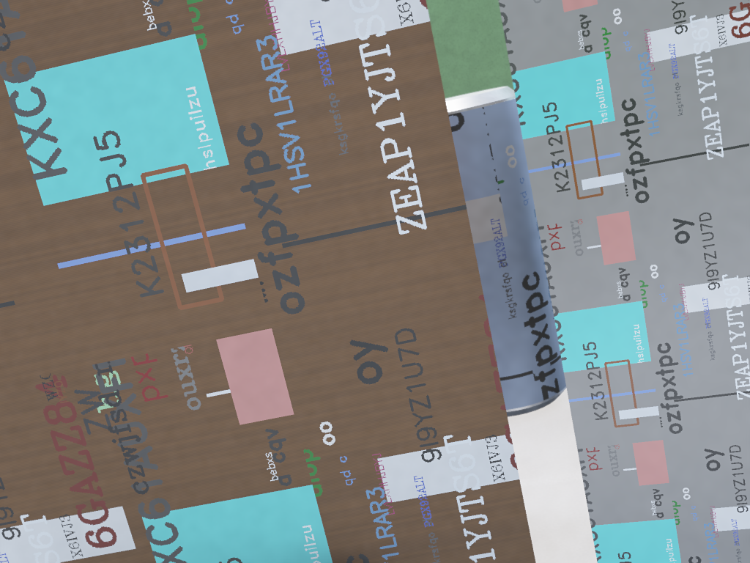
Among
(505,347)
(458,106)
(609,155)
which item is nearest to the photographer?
(609,155)

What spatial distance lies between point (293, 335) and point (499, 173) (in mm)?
145

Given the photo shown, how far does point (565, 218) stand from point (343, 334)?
6.1 centimetres

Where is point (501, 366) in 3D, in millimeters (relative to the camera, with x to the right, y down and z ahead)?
(52, 35, 332)

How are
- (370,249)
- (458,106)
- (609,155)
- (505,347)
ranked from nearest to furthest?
(609,155) < (370,249) < (458,106) < (505,347)

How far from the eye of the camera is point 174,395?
8.12 inches

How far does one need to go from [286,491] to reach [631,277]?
10.3cm

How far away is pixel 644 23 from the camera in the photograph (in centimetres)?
16.4

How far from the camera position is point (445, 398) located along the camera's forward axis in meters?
0.204

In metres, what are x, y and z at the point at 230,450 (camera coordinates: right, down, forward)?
(-0.038, 0.044, 0.209)

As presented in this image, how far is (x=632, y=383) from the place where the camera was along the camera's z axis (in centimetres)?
18.5

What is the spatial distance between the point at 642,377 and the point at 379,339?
63 mm

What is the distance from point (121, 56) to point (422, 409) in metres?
0.112

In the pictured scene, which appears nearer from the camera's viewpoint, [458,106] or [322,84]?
[322,84]

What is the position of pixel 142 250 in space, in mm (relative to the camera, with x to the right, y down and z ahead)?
(-57, -8, 198)

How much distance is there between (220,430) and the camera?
8.19 inches

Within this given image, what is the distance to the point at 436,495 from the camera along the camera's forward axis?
0.210 m

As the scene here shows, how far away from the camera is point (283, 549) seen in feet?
0.707

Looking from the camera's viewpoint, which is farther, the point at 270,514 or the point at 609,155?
the point at 270,514

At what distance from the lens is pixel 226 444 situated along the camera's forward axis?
0.686 feet

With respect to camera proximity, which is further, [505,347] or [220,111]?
[505,347]

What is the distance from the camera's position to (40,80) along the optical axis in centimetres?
18.9

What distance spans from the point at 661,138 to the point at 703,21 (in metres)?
0.024
